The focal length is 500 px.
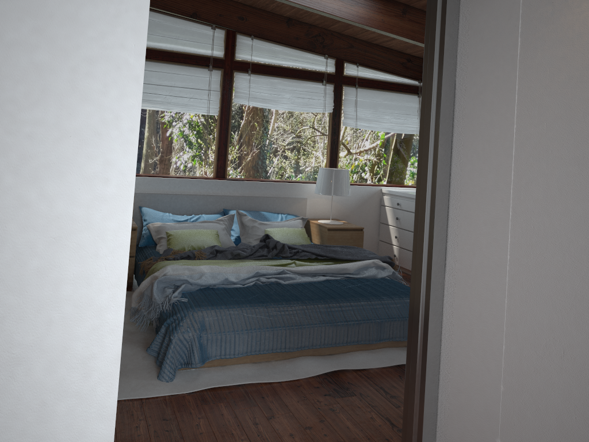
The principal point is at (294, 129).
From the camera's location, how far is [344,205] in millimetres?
5901

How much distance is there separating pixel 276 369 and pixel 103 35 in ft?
9.09

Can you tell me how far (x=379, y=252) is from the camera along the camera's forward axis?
6.03 meters

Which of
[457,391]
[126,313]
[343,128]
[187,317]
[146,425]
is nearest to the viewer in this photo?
[457,391]

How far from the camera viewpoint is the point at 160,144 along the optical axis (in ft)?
17.1

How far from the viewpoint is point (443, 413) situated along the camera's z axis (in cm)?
143

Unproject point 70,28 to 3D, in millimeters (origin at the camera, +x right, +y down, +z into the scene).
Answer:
(-241, -109, 539)

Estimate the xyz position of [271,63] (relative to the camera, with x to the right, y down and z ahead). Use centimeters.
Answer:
(-26, -75, 567)

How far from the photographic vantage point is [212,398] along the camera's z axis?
252 centimetres

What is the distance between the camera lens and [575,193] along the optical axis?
3.63 ft

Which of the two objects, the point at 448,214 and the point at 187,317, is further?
the point at 187,317

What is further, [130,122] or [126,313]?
[126,313]

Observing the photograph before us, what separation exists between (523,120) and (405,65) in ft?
17.5

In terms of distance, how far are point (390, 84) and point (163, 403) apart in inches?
185

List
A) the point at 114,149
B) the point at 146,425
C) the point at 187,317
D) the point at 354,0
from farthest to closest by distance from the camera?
the point at 354,0
the point at 187,317
the point at 146,425
the point at 114,149

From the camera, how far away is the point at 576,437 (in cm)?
106

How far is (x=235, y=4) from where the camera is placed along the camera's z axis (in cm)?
558

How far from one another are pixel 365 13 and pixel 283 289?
100 inches

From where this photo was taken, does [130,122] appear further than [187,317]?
No

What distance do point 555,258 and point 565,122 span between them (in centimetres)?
31

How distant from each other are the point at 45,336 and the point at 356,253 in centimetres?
391

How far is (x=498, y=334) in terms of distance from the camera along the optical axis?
1.27m

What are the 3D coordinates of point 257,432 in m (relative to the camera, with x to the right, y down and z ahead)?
(-0.16, 1.35, 2.25)
